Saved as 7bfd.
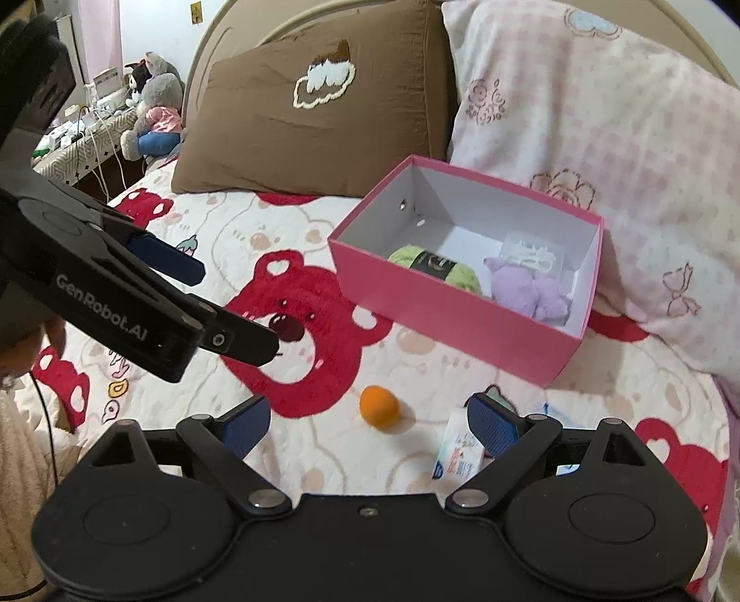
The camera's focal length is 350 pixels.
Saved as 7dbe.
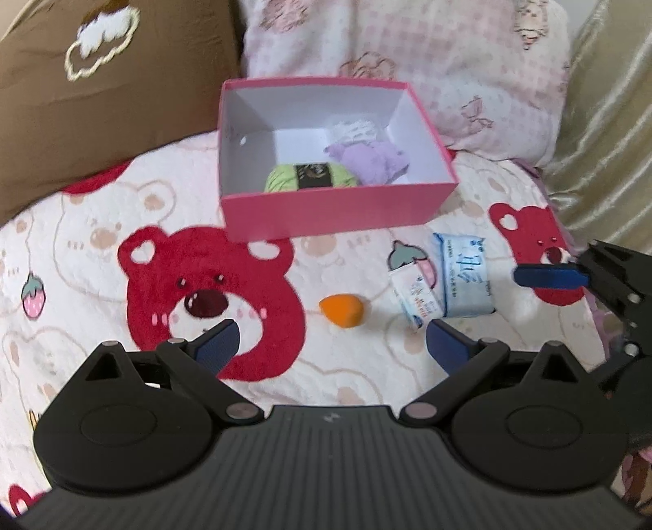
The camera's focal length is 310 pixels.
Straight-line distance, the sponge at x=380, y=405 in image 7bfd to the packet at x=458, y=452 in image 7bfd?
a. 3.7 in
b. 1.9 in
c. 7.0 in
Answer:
a
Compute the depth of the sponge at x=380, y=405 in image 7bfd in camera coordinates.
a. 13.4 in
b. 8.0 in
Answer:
a
